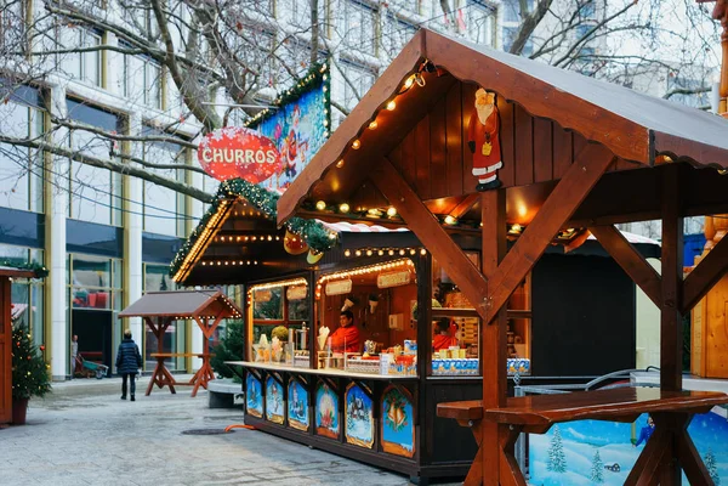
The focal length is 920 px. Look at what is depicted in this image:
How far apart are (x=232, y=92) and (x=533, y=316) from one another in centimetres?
1063

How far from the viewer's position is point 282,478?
10.3 metres

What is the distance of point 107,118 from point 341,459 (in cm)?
2236

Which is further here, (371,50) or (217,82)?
(371,50)

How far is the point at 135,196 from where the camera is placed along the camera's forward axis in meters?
32.0

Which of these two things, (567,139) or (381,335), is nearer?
(567,139)

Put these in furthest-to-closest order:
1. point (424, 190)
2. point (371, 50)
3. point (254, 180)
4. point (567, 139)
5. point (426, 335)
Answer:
point (371, 50) → point (254, 180) → point (426, 335) → point (424, 190) → point (567, 139)

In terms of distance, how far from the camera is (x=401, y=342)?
38.9ft

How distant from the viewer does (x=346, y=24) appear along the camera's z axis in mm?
25203

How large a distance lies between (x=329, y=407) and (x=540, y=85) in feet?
25.7

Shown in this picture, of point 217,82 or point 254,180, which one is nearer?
point 254,180

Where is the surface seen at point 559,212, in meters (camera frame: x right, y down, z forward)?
(1.18, -0.19, 5.53)

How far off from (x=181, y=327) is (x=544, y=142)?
30.6 metres

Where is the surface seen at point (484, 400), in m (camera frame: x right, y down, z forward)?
(0.78, 1.02, 5.93)

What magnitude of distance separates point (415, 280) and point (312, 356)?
9.27 ft

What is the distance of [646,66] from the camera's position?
2067 centimetres

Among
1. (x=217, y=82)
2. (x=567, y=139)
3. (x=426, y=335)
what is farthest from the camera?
(x=217, y=82)

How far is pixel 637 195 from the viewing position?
7176 mm

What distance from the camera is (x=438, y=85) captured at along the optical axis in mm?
6633

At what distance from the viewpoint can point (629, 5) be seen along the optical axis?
59.6ft

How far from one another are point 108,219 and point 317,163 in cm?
2643

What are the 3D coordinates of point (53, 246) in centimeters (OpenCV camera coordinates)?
(-974, 10, 2878)

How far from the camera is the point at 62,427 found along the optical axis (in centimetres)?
1564
